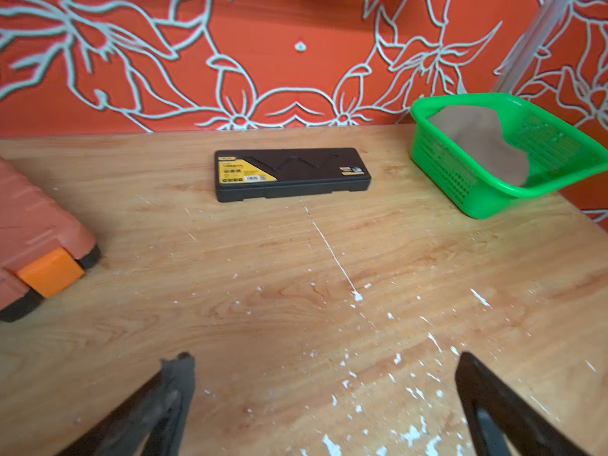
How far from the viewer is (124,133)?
465 millimetres

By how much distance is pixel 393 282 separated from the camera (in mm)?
329

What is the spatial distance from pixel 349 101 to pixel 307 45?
14.5 cm

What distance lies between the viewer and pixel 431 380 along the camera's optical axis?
0.860 feet

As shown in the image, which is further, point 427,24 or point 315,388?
point 427,24

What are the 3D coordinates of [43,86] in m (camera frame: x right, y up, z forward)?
(-0.370, 0.191, 0.398)

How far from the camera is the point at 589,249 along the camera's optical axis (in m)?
0.407

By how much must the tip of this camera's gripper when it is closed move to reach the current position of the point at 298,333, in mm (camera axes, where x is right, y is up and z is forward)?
(-14, -58, 183)

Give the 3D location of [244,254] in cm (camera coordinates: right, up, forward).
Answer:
(-7.3, -3.1, 33.2)

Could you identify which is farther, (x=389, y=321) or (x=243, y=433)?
(x=389, y=321)

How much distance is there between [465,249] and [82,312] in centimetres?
48.2

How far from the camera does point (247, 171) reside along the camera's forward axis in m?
0.388

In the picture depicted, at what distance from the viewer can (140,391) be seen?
0.080 m

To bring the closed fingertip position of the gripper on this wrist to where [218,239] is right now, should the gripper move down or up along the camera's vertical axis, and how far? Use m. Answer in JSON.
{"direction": "up", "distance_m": 0.035}

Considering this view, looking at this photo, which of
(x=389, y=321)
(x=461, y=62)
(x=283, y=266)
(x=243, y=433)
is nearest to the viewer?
(x=243, y=433)

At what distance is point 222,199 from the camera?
37.7cm

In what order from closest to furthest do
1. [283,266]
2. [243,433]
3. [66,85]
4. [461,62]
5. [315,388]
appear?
[243,433]
[315,388]
[283,266]
[66,85]
[461,62]

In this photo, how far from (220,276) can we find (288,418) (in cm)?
15.5

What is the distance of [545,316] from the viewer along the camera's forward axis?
0.319m

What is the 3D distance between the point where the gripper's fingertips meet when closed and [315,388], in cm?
18.1

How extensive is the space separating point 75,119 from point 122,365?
15.31 inches

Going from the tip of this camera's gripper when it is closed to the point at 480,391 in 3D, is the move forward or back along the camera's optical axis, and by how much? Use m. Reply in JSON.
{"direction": "back", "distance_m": 0.024}

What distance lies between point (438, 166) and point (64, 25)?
0.582 m

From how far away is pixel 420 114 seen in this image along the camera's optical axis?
1.445ft

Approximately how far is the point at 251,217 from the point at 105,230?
0.171 meters

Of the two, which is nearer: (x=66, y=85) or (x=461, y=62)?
(x=66, y=85)

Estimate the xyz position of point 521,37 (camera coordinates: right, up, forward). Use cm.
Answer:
(53.3, 43.7, 56.4)
